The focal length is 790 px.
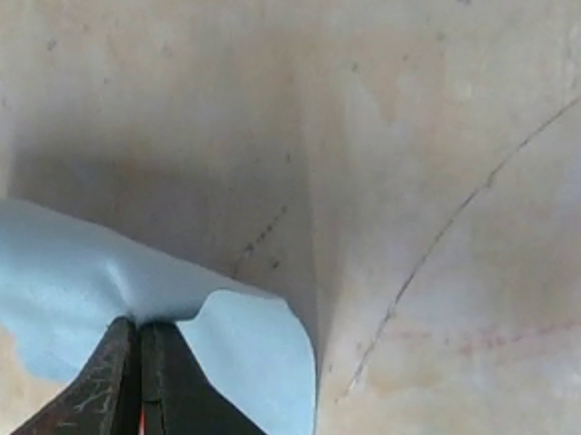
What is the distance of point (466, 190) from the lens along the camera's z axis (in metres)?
0.17

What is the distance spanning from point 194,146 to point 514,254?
8.3cm

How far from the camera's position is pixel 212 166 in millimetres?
205

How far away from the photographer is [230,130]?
0.654 feet

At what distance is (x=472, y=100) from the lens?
6.68 inches

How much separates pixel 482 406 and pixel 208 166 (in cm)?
8.8

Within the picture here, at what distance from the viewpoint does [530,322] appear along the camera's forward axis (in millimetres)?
175

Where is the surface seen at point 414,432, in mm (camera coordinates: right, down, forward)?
(29, 52, 194)

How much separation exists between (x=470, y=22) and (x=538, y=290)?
5.7cm

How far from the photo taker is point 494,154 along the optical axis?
0.17m

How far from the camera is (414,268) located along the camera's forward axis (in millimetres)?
184

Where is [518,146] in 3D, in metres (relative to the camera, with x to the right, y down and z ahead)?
(0.045, -0.014, 0.168)

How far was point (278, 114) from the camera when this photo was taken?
0.629 ft

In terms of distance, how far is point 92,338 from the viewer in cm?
15.2

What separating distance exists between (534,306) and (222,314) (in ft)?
0.22

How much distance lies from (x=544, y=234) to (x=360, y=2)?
6.2 cm

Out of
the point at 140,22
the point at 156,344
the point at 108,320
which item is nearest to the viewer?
the point at 156,344

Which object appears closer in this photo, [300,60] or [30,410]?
[300,60]

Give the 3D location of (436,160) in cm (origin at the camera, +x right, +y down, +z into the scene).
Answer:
(3.1, -1.2, 17.6)

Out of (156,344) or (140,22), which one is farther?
(140,22)

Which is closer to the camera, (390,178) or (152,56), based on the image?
(390,178)

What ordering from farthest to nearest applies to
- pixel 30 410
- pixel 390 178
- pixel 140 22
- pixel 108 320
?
pixel 30 410 > pixel 140 22 > pixel 390 178 > pixel 108 320
